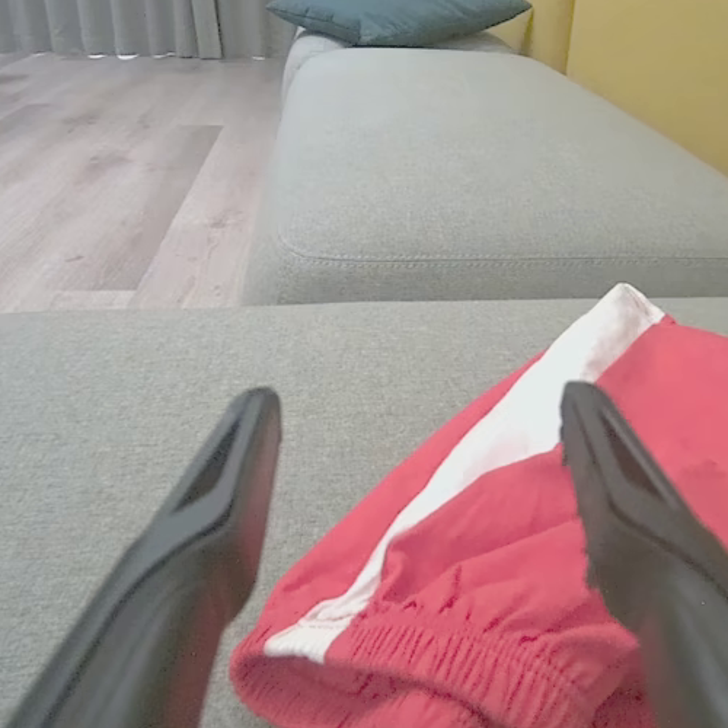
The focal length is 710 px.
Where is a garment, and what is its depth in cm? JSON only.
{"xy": [438, 654], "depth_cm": 17.2}
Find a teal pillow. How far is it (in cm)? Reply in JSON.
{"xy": [399, 6], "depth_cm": 160.0}
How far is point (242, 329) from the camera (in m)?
0.431
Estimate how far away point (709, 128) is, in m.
0.961
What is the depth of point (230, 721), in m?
0.211
